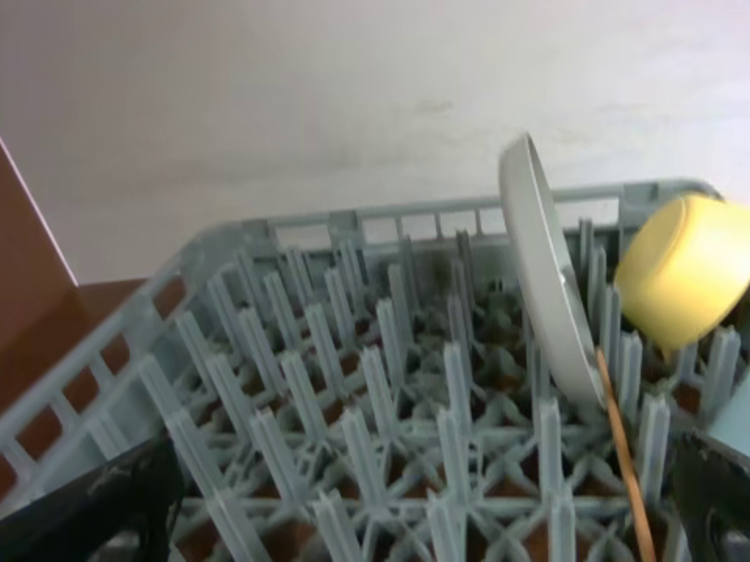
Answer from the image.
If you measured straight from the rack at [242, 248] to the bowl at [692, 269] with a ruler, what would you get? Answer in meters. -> In the real scene, the rack at [242, 248] and the bowl at [692, 269] are separated by 0.424 meters, point to point.
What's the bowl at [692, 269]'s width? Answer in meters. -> A gripper closing on the bowl at [692, 269] needs an opening of about 0.107 meters.
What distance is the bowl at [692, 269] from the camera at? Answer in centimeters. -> The camera sees the bowl at [692, 269] at a depth of 32.8 centimeters.
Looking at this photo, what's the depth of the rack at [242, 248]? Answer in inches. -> The rack at [242, 248] has a depth from the camera of 21.1 inches.
